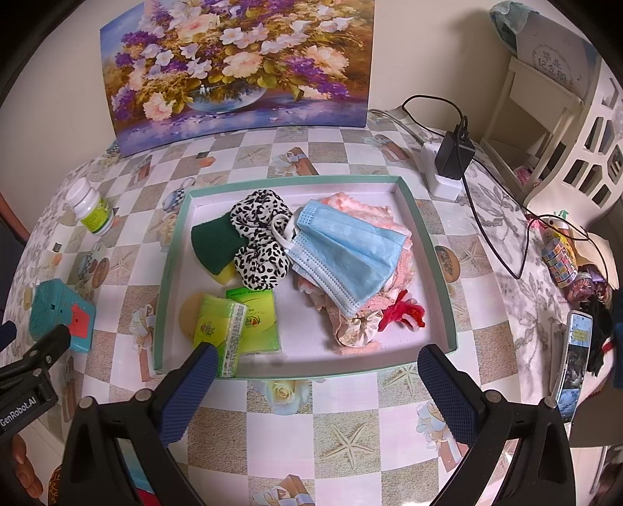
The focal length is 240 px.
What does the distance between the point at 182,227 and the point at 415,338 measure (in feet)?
0.994

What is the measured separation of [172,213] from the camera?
11.99 inches

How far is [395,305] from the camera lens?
217mm

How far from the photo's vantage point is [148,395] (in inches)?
2.43

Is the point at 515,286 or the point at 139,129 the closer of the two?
the point at 515,286

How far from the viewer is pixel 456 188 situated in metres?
0.308

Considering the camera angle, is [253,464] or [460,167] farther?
[460,167]

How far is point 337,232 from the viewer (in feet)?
0.610

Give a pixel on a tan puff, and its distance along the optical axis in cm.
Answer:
(188, 317), 21.8 cm

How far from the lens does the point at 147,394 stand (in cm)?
6.2

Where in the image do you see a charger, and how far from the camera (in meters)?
[453, 153], 0.266 meters

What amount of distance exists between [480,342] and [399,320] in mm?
117

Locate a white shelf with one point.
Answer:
(564, 128)

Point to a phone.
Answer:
[574, 357]

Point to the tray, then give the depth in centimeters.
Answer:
(425, 241), 25.6 centimeters

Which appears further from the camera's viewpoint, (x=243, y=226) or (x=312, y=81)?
(x=312, y=81)

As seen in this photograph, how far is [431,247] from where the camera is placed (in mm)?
244

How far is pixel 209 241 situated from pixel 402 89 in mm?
531

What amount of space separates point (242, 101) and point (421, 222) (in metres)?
0.402

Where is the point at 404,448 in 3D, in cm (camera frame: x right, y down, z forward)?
(8.6, 16.8, 17.4)

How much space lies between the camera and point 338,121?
0.411 meters

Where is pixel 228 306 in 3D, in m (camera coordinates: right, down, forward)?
(-0.070, 0.026, 0.181)
